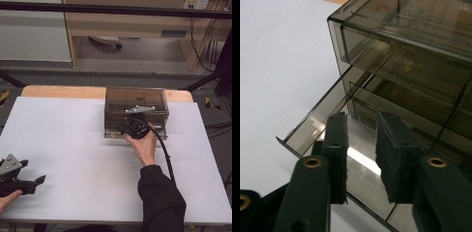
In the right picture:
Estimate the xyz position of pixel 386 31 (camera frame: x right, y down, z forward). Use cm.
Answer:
(1.5, -4.3, 10.9)

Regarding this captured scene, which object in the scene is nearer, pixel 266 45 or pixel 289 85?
pixel 289 85

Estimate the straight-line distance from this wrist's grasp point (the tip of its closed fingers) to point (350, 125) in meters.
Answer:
0.09

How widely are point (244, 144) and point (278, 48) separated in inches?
5.86

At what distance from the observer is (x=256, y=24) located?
0.33m

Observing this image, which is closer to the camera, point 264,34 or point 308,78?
point 308,78

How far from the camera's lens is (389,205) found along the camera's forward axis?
0.519 feet

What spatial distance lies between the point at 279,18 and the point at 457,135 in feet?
1.06

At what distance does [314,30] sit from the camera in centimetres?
30.2

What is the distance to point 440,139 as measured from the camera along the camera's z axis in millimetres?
142

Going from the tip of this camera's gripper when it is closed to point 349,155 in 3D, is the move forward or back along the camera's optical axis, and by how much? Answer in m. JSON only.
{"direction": "forward", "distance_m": 0.072}

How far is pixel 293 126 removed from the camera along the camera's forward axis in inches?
8.25

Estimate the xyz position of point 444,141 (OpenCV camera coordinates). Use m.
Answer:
(0.058, 0.017, 0.141)

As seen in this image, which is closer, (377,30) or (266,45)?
(377,30)

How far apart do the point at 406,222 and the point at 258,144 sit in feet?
0.49

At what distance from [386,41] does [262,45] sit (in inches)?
9.79

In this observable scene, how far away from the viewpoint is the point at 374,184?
169mm

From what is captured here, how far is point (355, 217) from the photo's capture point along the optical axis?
0.513 ft

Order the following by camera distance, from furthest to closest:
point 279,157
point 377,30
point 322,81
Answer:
point 322,81, point 279,157, point 377,30

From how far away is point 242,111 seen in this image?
22.9 centimetres

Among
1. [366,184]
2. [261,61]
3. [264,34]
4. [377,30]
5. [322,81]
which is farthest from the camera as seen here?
[264,34]

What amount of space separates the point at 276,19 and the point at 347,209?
31.2cm

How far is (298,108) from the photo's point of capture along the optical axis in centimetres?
22.2

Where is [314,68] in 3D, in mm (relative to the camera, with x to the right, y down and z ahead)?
(-52, -57, 255)

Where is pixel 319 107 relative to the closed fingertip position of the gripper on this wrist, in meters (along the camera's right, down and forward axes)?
(-0.026, -0.012, 0.029)

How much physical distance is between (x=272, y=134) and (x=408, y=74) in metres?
0.15

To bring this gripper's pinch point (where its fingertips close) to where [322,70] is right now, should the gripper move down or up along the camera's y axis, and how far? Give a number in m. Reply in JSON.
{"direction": "up", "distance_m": 0.061}
